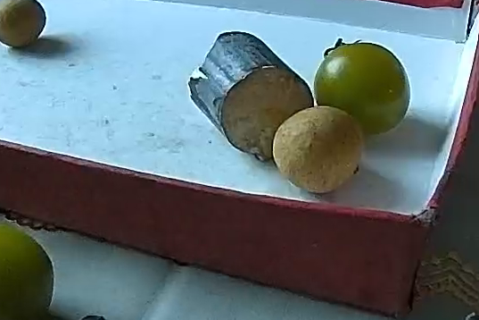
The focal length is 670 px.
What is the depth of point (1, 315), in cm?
15.2
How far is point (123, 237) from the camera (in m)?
0.194
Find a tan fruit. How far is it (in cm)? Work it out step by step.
Location: (320, 142)
Edge pixels: (287, 179), (350, 116)
Span in the image = √((350 − 287)² + (179 − 116)²) = 89 px
Real span ≈ 2.8 cm
Distance from the camera = focal length × real span ÷ span in the image = 670 × 2.8 ÷ 89 = 21.1 cm
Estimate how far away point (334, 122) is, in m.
0.211
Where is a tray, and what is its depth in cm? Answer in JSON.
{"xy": [78, 130], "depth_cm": 25.4}
